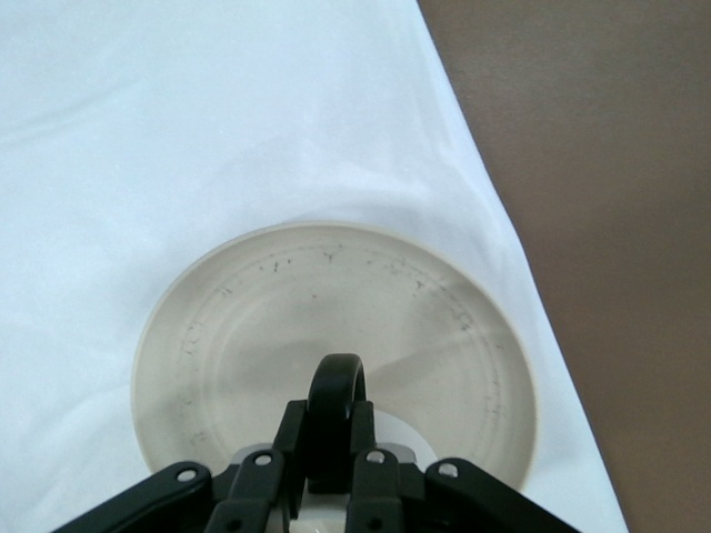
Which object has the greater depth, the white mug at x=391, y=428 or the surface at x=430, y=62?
The white mug at x=391, y=428 is farther.
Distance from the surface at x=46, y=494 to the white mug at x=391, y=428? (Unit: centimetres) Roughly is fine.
Estimated: 25 centimetres.
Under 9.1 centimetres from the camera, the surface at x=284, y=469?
nope
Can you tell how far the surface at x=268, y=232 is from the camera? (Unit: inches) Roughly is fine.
The camera is 9 inches from the surface at x=268, y=232.
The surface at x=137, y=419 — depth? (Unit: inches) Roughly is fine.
Maybe 11 inches.
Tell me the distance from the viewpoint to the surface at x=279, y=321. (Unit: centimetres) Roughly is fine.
It's about 25 centimetres away.
